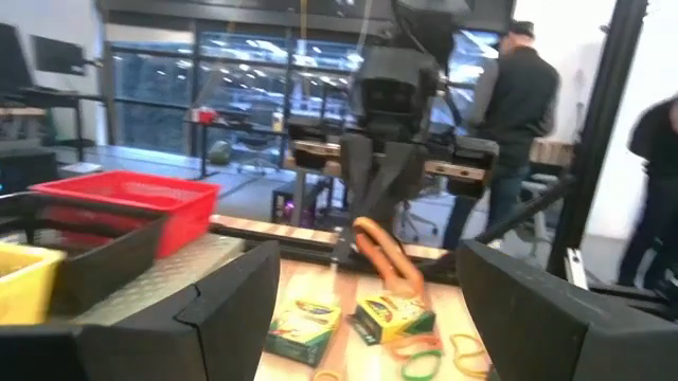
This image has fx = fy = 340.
Looking at the image, are the gripper's fingertips to the left or to the right of the black basket at pixel <109, 252>?
right
Is the yellow basket at pixel <29, 264> more than 50 centimetres from the gripper's fingertips in a straight line?
no
